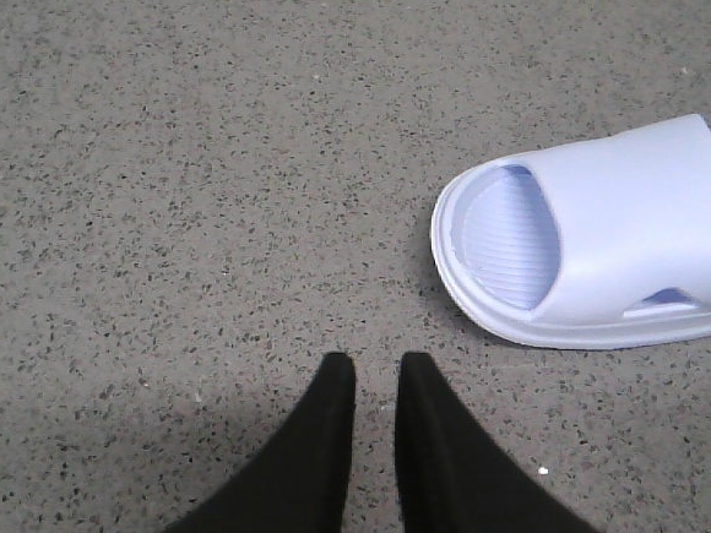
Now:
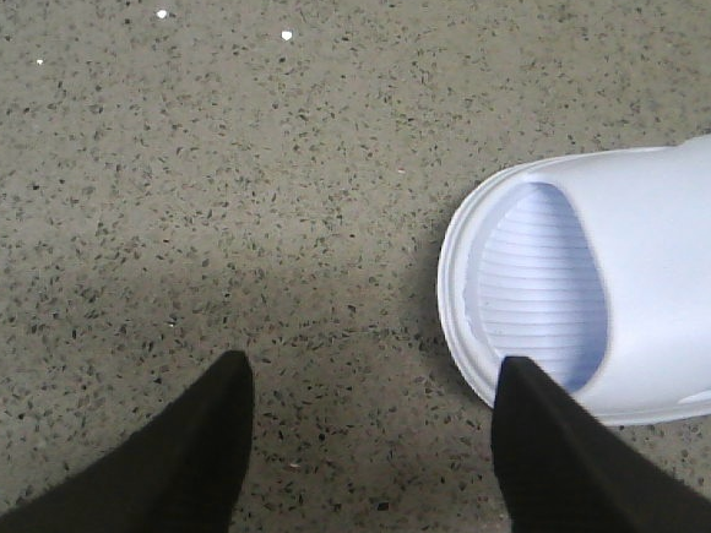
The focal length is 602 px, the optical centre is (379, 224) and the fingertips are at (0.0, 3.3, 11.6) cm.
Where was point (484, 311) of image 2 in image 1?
[468, 252]
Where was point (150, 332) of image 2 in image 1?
[208, 278]
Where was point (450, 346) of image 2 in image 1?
[441, 272]
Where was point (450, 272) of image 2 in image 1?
[440, 223]
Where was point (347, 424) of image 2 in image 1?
[361, 347]
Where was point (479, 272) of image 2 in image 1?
[464, 225]
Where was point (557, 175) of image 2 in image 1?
[524, 158]
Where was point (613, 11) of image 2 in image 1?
[571, 60]
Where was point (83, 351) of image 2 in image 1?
[157, 290]
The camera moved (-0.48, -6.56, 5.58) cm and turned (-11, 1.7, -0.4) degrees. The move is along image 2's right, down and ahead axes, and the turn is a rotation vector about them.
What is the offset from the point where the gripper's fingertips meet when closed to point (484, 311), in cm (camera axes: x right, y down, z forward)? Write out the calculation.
Match in image 1: (468, 252)
Lens distortion: small
Without the rotation = (468, 252) rotated by (11, -1.7, 0.4) degrees = (451, 136)
Shift in y = 136 − 311 = -175 px
Pixels from centre = 136 − 224 = -88 px
Depth = (focal length × move down − pixels from centre × move ahead) ÷ shift = (602 × (-6.56) − (-88) × 5.58) ÷ (-175) = (-3949.12 − (-491.04)) ÷ (-175) = -3458.08 ÷ (-175) = 19.8 cm
Right of the camera = (x − centre x) × depth ÷ focal length = (484 − 379) × 19.8 ÷ 602 = 3.5 cm
Down from the camera = (y − centre y) × depth ÷ focal length = (311 − 224) × 19.8 ÷ 602 = 2.9 cm
Offset = (right, down, depth) − fingertips = (3.5, 2.9, 19.8) − (0.0, 3.3, 11.6) = (3.5, -0.4, 8.2) cm
Between the fingers? no
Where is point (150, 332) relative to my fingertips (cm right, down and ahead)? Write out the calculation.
Match in image 1: (208, 278)
Lens distortion: small
Without the rotation = (208, 278) rotated by (11, -1.7, 0.4) degrees = (188, 161)
Shift in y = 161 − 332 = -171 px
Pixels from centre = 161 − 224 = -63 px
Depth = (focal length × move down − pixels from centre × move ahead) ÷ shift = (602 × (-6.56) − (-63) × 5.58) ÷ (-171) = (-3949.12 − (-351.54)) ÷ (-171) = -3597.58 ÷ (-171) = 21.0 cm
Right of the camera = (x − centre x) × depth ÷ focal length = (150 − 379) × 21.0 ÷ 602 = -8.0 cm
Down from the camera = (y − centre y) × depth ÷ focal length = (332 − 224) × 21.0 ÷ 602 = 3.8 cm
Offset = (right, down, depth) − fingertips = (-8.0, 3.8, 21.0) − (0.0, 3.3, 11.6) = (-8.0, 0.5, 9.4) cm
Between the fingers? no
